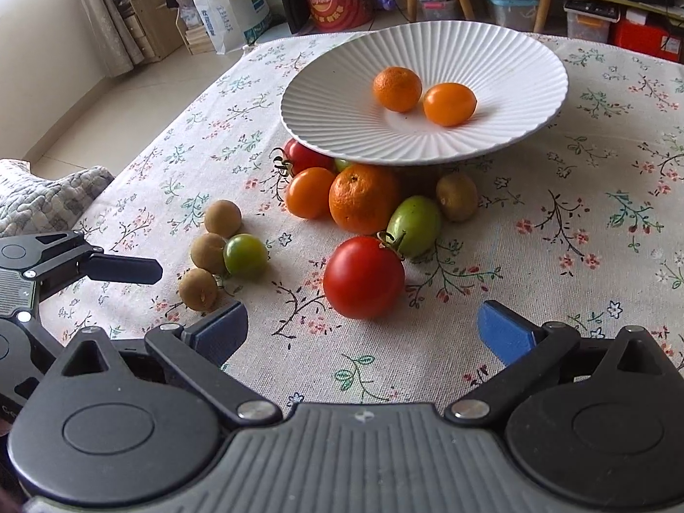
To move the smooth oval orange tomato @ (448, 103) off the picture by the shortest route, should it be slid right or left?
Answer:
right
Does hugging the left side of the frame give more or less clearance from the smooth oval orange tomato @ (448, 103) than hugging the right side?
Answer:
more
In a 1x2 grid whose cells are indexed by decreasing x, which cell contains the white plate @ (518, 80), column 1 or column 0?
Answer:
column 0
